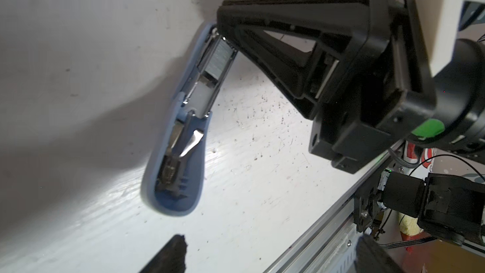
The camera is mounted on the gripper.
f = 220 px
Adding atmospheric haze in post, where far objects fade toward gray, which of the blue stapler at (x=177, y=144) or the metal rail at (x=296, y=267) would fade more toward gray?
Answer: the metal rail
Suppose the metal rail at (x=296, y=267) slid a tiny bit left within the picture. Would its on-screen distance from the blue stapler at (x=177, y=144) grow?
Answer: no
